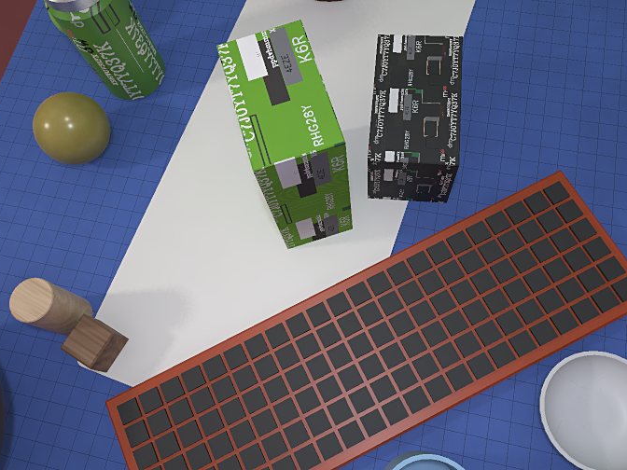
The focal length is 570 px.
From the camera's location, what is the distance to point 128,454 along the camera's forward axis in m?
0.45

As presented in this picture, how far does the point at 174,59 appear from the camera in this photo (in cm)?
58.8

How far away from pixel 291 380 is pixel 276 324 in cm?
4.8

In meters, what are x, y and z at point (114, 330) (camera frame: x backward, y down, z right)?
(-0.486, 0.082, -0.170)

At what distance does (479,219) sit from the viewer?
48.6 centimetres

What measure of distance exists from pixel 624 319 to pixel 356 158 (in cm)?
26.4

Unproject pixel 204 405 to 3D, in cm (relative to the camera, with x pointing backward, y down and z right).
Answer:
(-45.4, 13.6, -8.7)

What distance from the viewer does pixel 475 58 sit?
0.56 meters

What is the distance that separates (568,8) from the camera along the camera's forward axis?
1.850 feet

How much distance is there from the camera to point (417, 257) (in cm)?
47.7

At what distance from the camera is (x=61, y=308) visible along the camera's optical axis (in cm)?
45.3

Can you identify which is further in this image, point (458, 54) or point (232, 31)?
point (232, 31)

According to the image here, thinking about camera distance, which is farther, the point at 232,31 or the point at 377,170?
the point at 232,31

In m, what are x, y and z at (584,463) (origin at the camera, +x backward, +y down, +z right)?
(-0.412, 0.166, 0.196)

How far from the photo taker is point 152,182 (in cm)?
54.3

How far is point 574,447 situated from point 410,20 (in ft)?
1.36

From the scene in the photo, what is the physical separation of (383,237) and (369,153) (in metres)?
0.09

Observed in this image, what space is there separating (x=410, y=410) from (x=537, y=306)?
13.2 centimetres

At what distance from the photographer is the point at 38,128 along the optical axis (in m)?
0.50

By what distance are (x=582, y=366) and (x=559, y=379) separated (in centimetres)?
2.1
